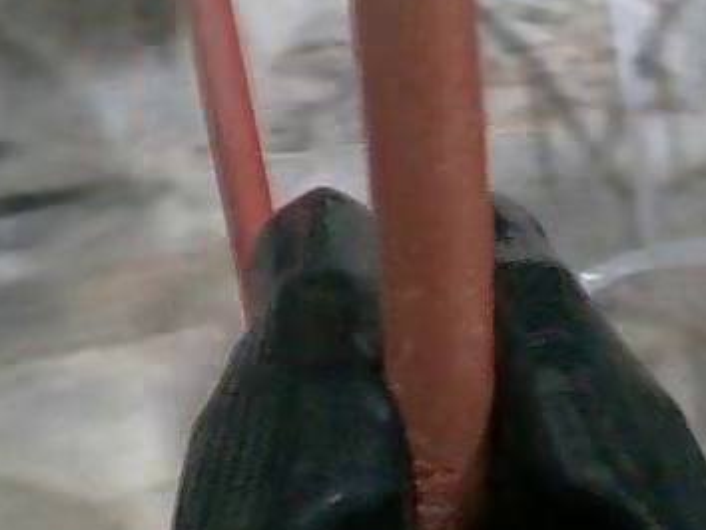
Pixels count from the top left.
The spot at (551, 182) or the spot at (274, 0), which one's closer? The spot at (274, 0)
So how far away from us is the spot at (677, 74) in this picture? ~1093 millimetres
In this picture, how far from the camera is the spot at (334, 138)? ~891 millimetres
